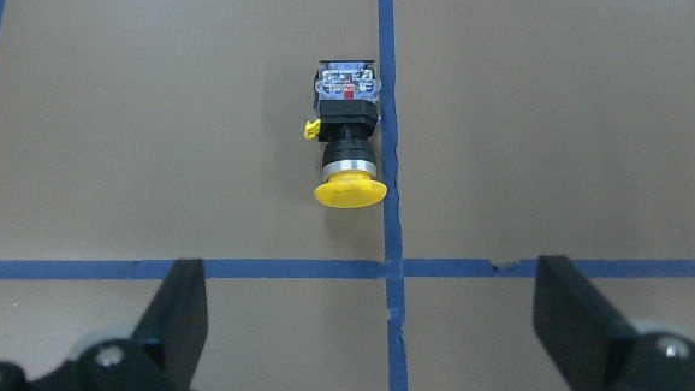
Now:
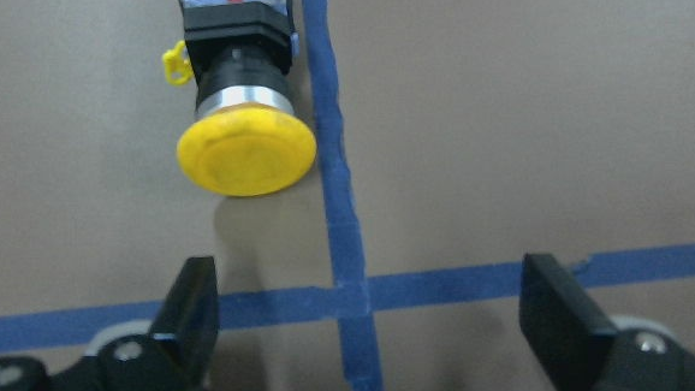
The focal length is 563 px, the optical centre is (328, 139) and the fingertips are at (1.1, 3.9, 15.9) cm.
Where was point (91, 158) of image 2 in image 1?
[255, 172]
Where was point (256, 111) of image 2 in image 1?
[359, 177]
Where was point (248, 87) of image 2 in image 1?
[355, 160]
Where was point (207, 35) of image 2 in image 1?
[332, 120]
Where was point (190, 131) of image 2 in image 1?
[325, 185]
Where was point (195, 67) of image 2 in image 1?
[323, 135]
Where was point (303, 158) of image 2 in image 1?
[379, 198]
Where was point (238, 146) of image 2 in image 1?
[349, 194]
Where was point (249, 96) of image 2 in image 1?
[356, 166]
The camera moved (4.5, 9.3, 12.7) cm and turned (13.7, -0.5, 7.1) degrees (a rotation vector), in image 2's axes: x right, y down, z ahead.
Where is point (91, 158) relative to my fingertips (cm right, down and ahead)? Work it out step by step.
Match in image 1: (255, 172)
Lens distortion: small
With the camera's turn undone = (255, 172) rotated by (-13.7, 0.5, -7.1) degrees = (270, 320)
Parallax in x = 270 − 91 = 179 px
Pixels from centre = 270 − 328 = -58 px
Depth = (focal length × move right − pixels from centre × move ahead) ÷ parallax = (563 × 4.5 − (-58) × 12.7) ÷ 179 = (2533.5 − (-736.6)) ÷ 179 = 3270.1 ÷ 179 = 18.3 cm
Right of the camera = (x − centre x) × depth ÷ focal length = (91 − 328) × 18.3 ÷ 563 = -7.7 cm
Down from the camera = (y − centre y) × depth ÷ focal length = (158 − 139) × 18.3 ÷ 563 = 0.6 cm
From the fingertips = (right, down, depth) − fingertips = (-7.7, 0.6, 18.3) − (1.1, 3.9, 15.9) = (-8.8, -3.3, 2.4) cm
Between the fingers? no
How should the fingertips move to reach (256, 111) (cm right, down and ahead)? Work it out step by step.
Match in image 1: (359, 177)
Lens distortion: small
With the camera's turn undone = (359, 177) rotated by (-13.7, 0.5, -7.1) degrees = (379, 312)
Parallax in y = 312 − 111 = 201 px
Pixels from centre = 312 − 139 = 173 px
Depth = (focal length × move down − pixels from centre × move ahead) ÷ parallax = (563 × 9.3 − 173 × 12.7) ÷ 201 = (5235.9 − 2197.1) ÷ 201 = 3038.8 ÷ 201 = 15.1 cm
Right of the camera = (x − centre x) × depth ÷ focal length = (256 − 328) × 15.1 ÷ 563 = -1.9 cm
Down from the camera = (y − centre y) × depth ÷ focal length = (111 − 139) × 15.1 ÷ 563 = -0.8 cm
From the fingertips = (right, down, depth) − fingertips = (-1.9, -0.8, 15.1) − (1.1, 3.9, 15.9) = (-3.0, -4.7, -0.8) cm
Between the fingers? no
